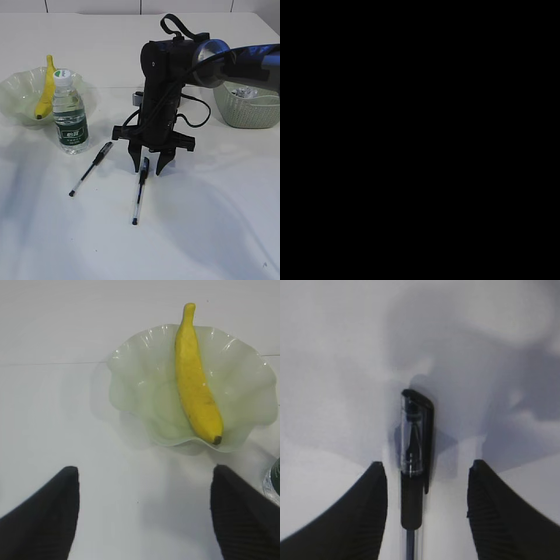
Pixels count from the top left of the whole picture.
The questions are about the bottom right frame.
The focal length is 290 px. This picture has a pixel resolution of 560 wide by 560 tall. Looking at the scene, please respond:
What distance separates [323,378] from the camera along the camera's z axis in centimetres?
12.0

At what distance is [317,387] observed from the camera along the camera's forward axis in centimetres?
12.2

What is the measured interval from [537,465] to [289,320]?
0.118m

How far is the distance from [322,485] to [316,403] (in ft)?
0.145

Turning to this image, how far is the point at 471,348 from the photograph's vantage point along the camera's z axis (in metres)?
0.107

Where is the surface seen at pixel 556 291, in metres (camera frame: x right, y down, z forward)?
(0.047, -0.044, 0.095)

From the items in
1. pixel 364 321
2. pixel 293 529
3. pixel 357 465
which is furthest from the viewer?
pixel 293 529

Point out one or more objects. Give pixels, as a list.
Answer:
- clear plastic pen [414,449]

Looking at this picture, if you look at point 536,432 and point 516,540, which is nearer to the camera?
point 516,540

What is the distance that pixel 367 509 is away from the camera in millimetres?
88

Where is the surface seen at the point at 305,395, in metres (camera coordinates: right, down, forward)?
(-0.049, -0.011, 0.124)

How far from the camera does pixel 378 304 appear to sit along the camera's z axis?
0.104 m

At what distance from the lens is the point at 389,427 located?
126 mm

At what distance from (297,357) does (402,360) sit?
0.043 m

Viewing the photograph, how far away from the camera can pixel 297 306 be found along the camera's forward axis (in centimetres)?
10.9

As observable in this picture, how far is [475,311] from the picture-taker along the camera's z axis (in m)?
0.101

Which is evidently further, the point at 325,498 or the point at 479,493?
the point at 325,498
